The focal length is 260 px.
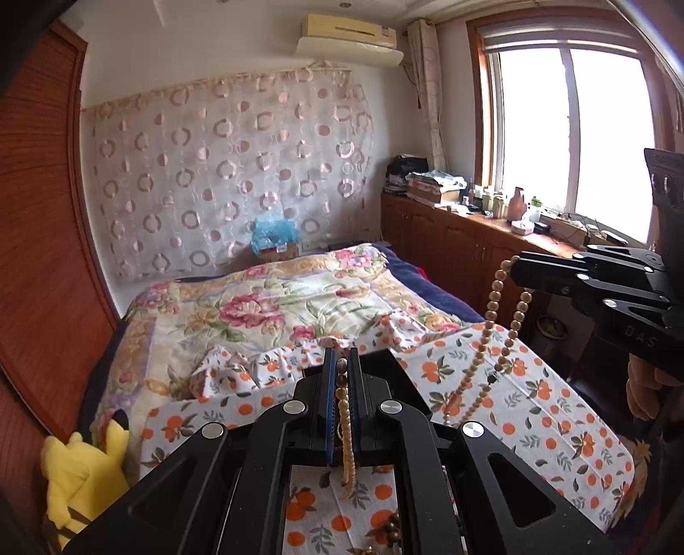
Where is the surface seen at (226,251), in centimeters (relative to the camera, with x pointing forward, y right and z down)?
(193.0, -91.1, -30.7)

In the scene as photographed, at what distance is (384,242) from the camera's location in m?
2.34

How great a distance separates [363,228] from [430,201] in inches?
28.24

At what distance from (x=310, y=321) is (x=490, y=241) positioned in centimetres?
110.9

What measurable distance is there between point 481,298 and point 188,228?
2110 mm

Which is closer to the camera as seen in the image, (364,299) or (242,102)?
(364,299)

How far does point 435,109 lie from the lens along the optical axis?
168.1cm

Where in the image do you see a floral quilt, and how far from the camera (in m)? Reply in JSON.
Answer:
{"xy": [265, 308], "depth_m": 1.088}

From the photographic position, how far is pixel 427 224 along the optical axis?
1.81 m

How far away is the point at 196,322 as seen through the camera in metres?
1.00

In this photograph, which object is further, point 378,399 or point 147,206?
point 147,206

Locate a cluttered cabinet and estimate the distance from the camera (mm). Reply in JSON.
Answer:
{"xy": [462, 239], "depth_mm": 1533}

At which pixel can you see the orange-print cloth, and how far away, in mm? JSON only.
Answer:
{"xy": [535, 410], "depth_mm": 297}

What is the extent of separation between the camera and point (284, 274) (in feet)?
4.39

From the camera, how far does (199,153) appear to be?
1.51 metres

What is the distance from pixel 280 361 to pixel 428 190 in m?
1.55

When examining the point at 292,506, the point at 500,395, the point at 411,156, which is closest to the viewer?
the point at 292,506

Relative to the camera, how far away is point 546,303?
1292 millimetres

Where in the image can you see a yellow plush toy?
[81,478]

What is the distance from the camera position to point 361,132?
1.89 meters

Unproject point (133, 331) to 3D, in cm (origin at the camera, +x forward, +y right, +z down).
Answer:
(84.2, -87.4, 17.4)
